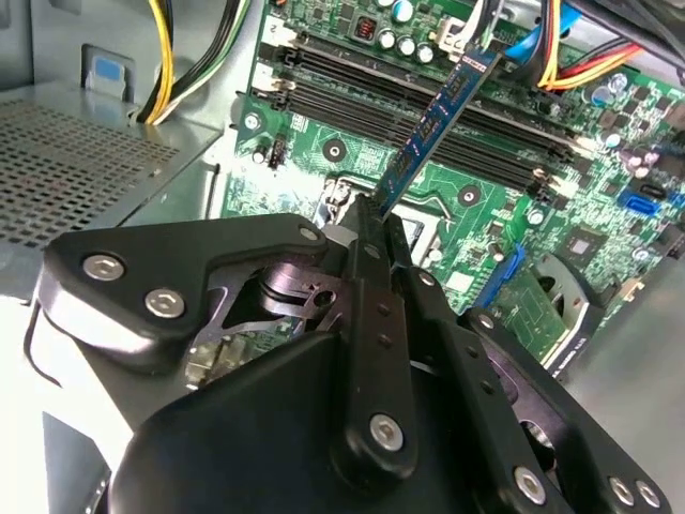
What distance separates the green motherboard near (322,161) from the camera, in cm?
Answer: Estimated at 22.1cm.
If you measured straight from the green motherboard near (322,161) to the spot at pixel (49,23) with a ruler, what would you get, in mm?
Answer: ~147mm
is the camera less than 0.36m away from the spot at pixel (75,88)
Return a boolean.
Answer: true
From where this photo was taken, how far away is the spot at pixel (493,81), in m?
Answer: 0.196m.
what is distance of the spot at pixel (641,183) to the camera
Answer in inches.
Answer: I'd say 8.3in.
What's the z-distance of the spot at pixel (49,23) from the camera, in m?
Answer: The depth is 0.203m.
